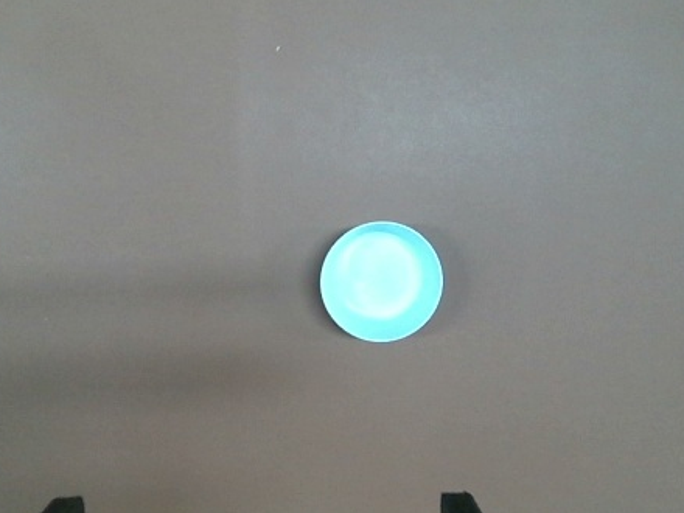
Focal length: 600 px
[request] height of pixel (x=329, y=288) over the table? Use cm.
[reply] Around 2.3 cm.
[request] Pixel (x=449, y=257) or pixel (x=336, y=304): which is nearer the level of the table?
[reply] Pixel (x=449, y=257).
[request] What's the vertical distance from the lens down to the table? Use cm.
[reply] Around 63.3 cm.
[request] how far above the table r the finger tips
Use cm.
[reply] Around 48.1 cm.
